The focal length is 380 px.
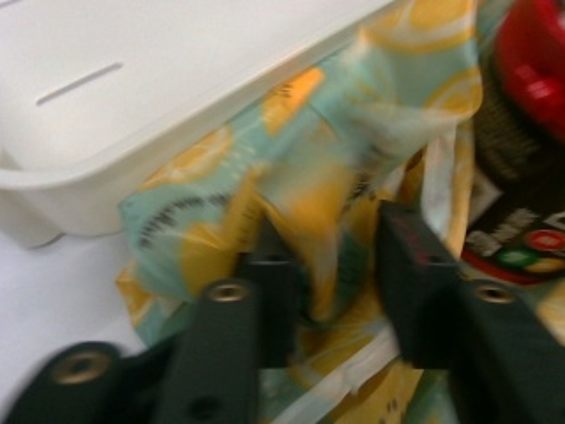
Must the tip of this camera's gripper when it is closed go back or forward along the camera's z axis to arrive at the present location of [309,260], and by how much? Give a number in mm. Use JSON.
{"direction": "back", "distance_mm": 30}

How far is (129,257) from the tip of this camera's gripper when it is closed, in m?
0.063

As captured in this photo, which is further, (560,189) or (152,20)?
(152,20)

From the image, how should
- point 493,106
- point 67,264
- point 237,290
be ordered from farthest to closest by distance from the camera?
1. point 67,264
2. point 493,106
3. point 237,290

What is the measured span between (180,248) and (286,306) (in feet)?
0.082

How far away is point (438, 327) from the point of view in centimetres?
7.1

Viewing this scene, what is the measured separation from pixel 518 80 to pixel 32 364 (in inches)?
5.56

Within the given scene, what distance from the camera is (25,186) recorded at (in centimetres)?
8.8

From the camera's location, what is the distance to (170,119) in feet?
0.331

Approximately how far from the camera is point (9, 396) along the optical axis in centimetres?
10.2

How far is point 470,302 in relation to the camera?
63mm

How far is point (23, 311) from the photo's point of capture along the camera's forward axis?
11.2 cm

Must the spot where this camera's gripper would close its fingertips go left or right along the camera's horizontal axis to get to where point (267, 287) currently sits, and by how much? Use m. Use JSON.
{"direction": "left", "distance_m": 0.018}

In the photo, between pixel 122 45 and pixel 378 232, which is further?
pixel 122 45

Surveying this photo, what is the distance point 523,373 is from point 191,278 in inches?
2.43

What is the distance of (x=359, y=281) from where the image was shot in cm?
9.5

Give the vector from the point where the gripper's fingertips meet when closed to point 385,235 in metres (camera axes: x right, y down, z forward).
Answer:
(0.009, -0.002, -0.027)

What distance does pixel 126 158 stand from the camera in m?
0.096

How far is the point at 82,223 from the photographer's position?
11.1 cm

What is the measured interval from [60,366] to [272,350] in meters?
0.035

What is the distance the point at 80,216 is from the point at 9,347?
0.133ft

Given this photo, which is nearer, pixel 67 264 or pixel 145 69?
pixel 67 264

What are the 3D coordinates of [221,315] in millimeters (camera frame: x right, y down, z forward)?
(-10, 17, 62)

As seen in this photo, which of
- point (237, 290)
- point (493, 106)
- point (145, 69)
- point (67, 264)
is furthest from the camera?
point (145, 69)

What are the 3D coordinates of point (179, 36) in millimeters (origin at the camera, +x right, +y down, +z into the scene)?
(-45, -77, 171)

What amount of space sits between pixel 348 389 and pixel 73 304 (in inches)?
3.21

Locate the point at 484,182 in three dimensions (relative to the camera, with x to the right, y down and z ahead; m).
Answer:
(0.048, -0.007, 0.089)
